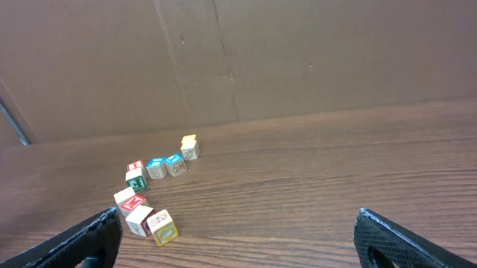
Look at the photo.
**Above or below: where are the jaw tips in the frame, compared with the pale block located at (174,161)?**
The jaw tips appear below the pale block located at (174,161) in the frame.

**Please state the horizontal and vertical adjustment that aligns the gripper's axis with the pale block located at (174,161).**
Move the gripper 122 mm to the left and 173 mm down.

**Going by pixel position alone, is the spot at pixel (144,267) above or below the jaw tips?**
The spot at pixel (144,267) appears below the jaw tips in the photo.

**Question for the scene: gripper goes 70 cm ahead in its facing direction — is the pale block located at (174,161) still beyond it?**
nope

